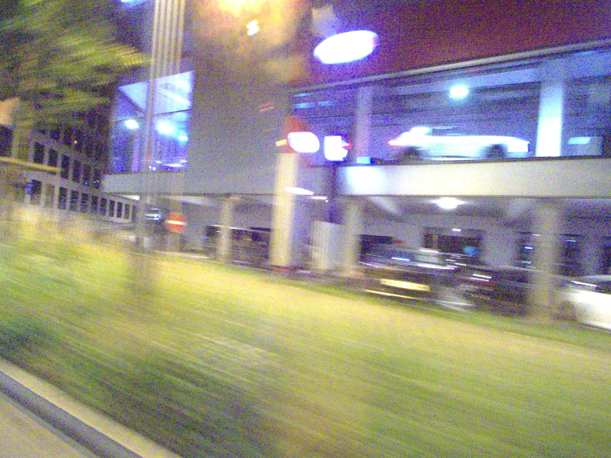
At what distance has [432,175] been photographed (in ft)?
40.5

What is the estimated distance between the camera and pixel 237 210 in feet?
91.3

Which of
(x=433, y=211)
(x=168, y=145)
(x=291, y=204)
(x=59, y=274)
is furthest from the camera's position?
(x=433, y=211)

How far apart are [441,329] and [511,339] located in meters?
1.15

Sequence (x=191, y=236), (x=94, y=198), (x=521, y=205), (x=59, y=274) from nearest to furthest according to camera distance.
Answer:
(x=59, y=274) < (x=521, y=205) < (x=191, y=236) < (x=94, y=198)

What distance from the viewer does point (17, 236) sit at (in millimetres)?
6621

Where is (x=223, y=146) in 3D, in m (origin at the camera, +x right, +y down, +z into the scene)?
(-3.63, -3.51, 16.57)

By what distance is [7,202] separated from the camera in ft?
20.1

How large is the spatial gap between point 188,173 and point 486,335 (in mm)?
14648

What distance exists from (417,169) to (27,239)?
10.8 metres

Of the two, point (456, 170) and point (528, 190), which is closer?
point (528, 190)

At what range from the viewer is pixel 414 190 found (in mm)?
12570

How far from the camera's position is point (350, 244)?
13.9 m

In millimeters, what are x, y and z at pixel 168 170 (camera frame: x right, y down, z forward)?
(-6736, -2780, 18221)

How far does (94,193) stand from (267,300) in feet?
160

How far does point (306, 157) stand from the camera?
10756mm

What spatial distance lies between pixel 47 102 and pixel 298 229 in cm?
623

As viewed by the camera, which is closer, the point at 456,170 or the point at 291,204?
the point at 291,204

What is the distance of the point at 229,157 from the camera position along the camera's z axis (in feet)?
53.8

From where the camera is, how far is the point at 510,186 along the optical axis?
37.1 feet

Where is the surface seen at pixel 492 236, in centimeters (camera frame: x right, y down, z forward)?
(1093, 43, 2274)

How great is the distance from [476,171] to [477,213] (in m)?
10.6

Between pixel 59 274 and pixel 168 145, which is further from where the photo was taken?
pixel 168 145
